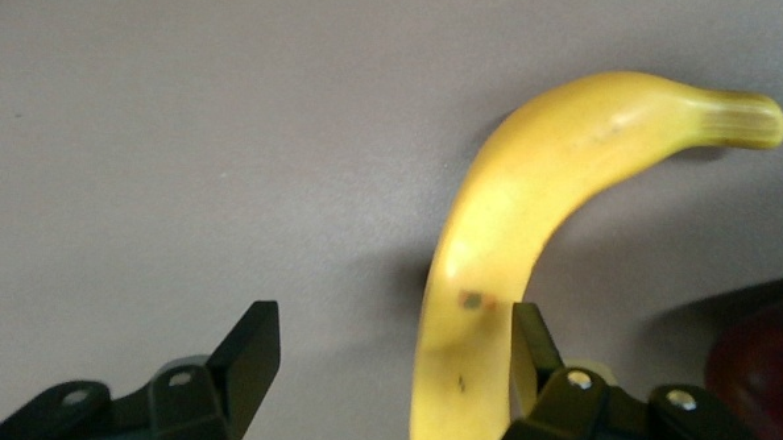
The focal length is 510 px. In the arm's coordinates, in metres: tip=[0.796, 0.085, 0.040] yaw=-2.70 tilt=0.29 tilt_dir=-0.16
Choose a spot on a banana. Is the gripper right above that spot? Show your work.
Banana: pixel (589, 133)
Spot straight below the gripper: (423, 310)
Gap right in the picture ≈ 0.063 m
Gap up in the picture ≈ 0.064 m
Picture right, in the arm's axes = (cos(yaw), sin(yaw)) = (cos(-2.70), sin(-2.70)) = (-0.904, -0.427)
Picture up, in the arm's axes = (-sin(yaw), cos(yaw)) = (0.427, -0.904)
Move = gap right × picture right + gap up × picture up = 0.063 × (-0.904, -0.427) + 0.064 × (0.427, -0.904) = (-0.030, -0.085) m
New position = tip + move = (0.796, 0.085) + (-0.030, -0.085) = (0.766, 0.000) m
Distance to move = √((-0.030)² + (-0.085)²) = 0.090 m
Lined up (within 0.02 m)? 0.090 ≥ 0.02, so no
